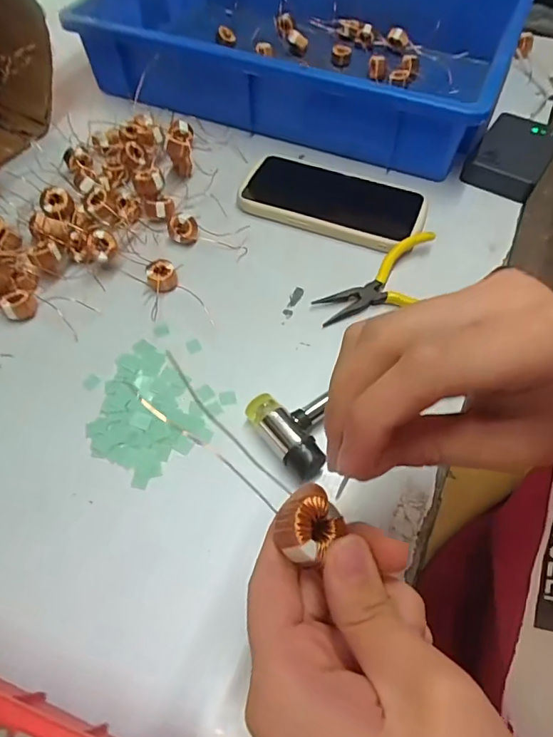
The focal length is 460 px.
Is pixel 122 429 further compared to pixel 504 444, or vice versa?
pixel 122 429

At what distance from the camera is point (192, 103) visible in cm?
49.0

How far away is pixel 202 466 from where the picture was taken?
0.30 metres

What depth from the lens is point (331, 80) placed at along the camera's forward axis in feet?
1.36

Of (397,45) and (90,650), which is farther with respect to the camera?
(397,45)

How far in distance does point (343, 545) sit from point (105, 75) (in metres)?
0.53

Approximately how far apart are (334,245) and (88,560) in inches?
12.24

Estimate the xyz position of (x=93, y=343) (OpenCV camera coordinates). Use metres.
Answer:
(-0.137, -0.019, 0.348)

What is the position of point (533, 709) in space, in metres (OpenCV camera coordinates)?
(0.090, 0.119, 0.158)

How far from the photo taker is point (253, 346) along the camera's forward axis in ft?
1.17

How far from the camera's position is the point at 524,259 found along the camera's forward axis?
1.49m

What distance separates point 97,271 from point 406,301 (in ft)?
0.82

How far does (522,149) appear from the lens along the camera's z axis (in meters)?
0.50

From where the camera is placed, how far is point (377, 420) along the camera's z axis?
136mm

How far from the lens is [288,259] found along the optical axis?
404 mm

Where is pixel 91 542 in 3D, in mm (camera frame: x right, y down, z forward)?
(-110, 104, 270)

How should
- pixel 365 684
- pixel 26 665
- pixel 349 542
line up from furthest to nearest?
pixel 26 665
pixel 349 542
pixel 365 684

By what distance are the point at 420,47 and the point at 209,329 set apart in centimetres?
47.9

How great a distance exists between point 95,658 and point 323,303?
0.28 m

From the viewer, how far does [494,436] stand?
0.15 meters

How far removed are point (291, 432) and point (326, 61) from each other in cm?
49.7

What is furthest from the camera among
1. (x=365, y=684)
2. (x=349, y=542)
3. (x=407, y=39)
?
(x=407, y=39)
